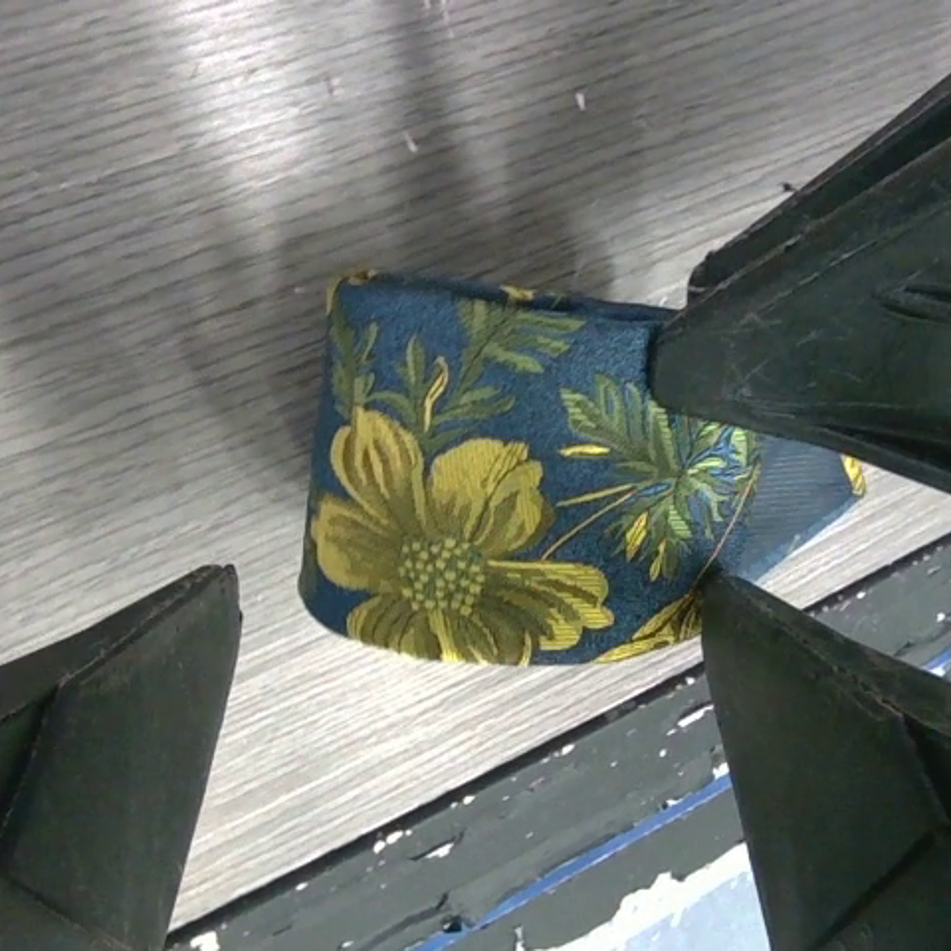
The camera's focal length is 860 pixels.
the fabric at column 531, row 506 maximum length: 0.093 m
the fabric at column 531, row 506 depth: 0.130 m
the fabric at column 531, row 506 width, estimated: 0.055 m
